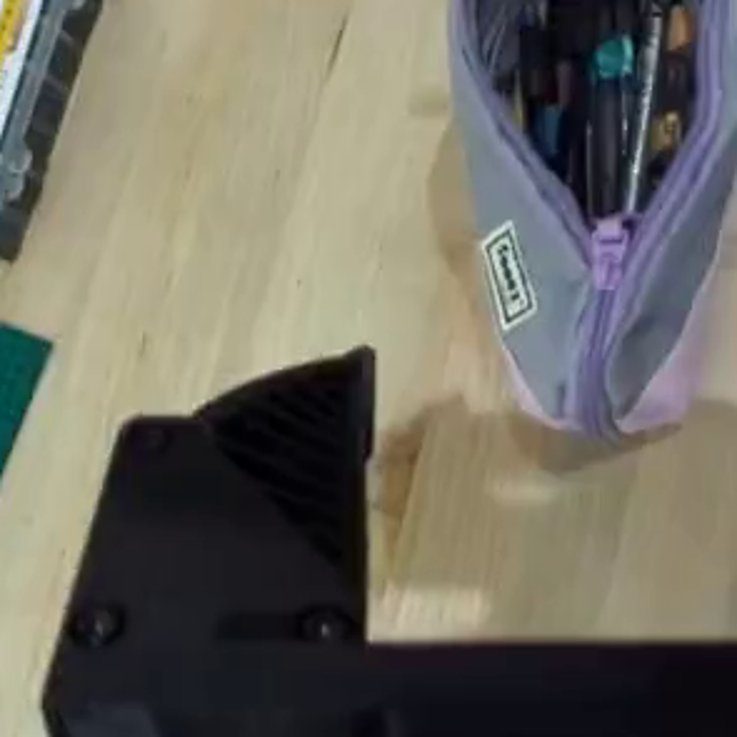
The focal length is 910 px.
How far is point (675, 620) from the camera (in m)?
0.370
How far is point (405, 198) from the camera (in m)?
0.429
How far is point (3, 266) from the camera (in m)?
0.472
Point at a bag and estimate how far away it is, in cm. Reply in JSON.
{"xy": [595, 283], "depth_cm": 31.5}
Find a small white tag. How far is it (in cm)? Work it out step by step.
Position in the image: (500, 248)
Edges: (492, 230), (520, 321)
Size in pixels = sqrt((520 - 492)**2 + (321 - 230)**2) = 95 px
Real size ~ 4.0 cm
Distance from the camera = focal length * real size / size in pixels = 910 * 4.0 / 95 = 38.3 cm
